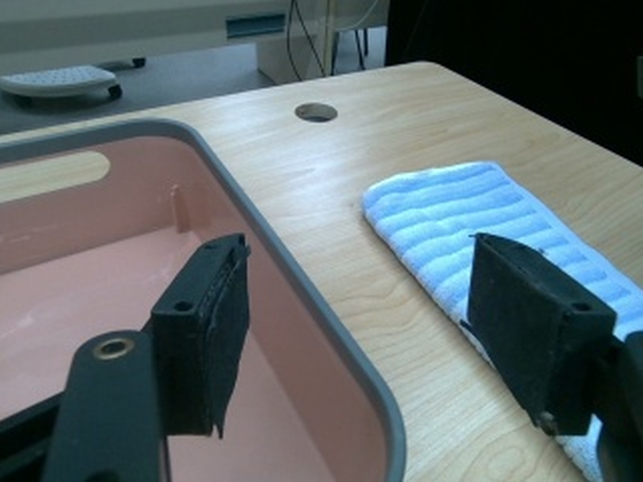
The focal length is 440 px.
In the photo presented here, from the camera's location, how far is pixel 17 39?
112.0 centimetres

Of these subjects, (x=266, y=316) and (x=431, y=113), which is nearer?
(x=266, y=316)

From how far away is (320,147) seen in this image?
0.44m

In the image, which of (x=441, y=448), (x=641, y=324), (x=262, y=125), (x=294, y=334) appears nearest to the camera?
(x=294, y=334)

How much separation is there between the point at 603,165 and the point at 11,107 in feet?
6.35

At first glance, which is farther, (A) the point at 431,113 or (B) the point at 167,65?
(B) the point at 167,65

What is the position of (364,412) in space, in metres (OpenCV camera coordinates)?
(0.016, 0.063, 0.159)

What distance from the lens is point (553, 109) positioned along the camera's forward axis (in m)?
1.13

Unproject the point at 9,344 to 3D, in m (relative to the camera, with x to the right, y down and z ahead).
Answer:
(-0.182, 0.060, 0.248)

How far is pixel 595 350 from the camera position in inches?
2.80

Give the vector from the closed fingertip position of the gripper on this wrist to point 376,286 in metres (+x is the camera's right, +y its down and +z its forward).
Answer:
(0.031, 0.024, 0.193)

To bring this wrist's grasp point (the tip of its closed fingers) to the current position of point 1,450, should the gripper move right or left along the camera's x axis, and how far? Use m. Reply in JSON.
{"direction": "left", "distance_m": 0.052}

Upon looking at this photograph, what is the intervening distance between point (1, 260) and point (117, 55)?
3.951 feet

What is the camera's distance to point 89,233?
30.1cm

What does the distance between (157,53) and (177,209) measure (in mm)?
1223

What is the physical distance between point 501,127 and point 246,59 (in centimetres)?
188.2

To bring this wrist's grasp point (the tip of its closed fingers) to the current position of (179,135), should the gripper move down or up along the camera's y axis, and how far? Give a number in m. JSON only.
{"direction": "up", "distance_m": 0.076}

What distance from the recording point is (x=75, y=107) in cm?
165.9

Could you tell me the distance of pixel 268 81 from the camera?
1940 mm

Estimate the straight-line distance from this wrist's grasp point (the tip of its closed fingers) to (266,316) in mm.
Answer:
130

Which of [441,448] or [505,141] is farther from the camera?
[505,141]

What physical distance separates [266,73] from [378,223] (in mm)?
1836

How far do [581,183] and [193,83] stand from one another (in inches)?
70.06

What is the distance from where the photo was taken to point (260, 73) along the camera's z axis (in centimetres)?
200.8

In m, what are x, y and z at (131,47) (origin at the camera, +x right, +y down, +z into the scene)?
(-0.564, -0.575, 1.277)

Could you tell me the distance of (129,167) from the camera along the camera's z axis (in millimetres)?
290

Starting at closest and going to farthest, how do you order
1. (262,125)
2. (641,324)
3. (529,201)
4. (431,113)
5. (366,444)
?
1. (366,444)
2. (641,324)
3. (529,201)
4. (262,125)
5. (431,113)
